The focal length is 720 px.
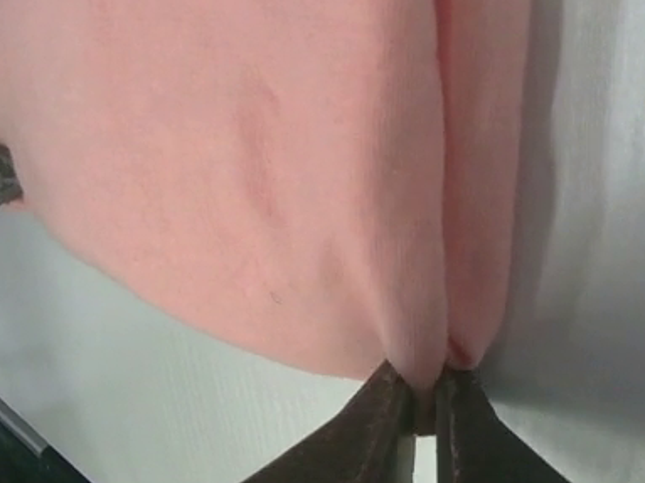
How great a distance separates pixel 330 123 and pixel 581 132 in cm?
4.2

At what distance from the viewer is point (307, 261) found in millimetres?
146

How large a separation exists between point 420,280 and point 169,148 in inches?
2.87

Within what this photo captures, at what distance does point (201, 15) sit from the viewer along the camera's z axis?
14.5cm

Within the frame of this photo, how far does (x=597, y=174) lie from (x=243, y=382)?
0.145 metres

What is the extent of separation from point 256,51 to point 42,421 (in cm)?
34.8

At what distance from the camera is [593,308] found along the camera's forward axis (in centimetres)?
11.5

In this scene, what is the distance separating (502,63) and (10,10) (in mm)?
142

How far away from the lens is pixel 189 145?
16.4cm

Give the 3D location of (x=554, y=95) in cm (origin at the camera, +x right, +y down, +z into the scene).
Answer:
(3.5, -2.2, 10.7)

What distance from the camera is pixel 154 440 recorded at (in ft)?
1.000

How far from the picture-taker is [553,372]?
0.128 meters

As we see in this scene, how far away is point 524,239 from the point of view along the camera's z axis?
121mm

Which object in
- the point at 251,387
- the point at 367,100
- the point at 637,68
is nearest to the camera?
the point at 637,68

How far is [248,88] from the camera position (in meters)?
0.142

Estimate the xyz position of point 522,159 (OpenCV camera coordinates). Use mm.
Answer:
(33, -14, 115)

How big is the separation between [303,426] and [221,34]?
11.3cm

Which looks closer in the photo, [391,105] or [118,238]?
[391,105]

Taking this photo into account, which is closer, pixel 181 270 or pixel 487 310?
pixel 487 310

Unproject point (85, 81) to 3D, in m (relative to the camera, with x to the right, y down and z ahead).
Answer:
(-0.054, -0.037, 0.186)

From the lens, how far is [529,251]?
0.121m

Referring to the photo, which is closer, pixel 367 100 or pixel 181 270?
pixel 367 100

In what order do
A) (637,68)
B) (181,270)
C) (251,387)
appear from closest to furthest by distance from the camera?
(637,68) < (181,270) < (251,387)
